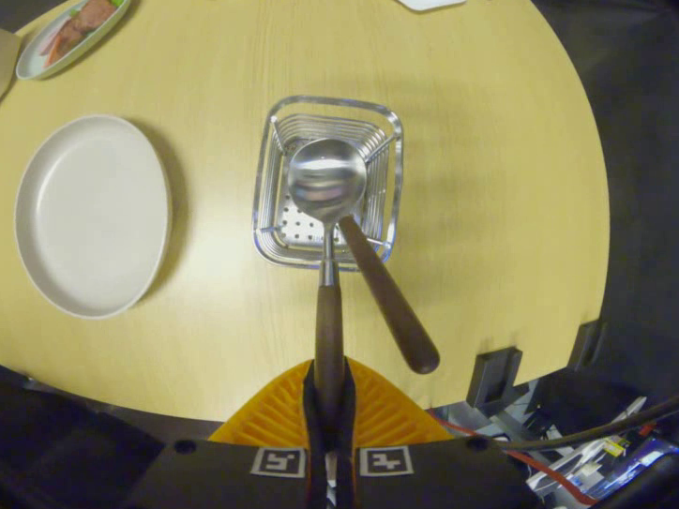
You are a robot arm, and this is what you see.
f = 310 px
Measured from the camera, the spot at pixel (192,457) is 6 cm away.
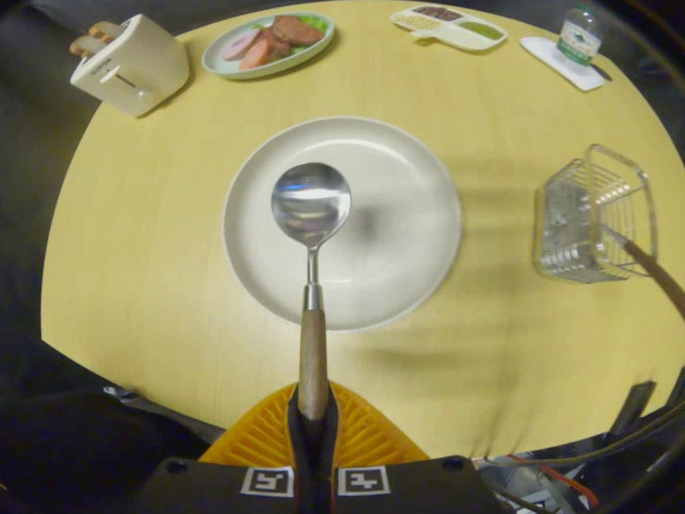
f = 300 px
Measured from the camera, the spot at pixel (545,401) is 21 cm away.
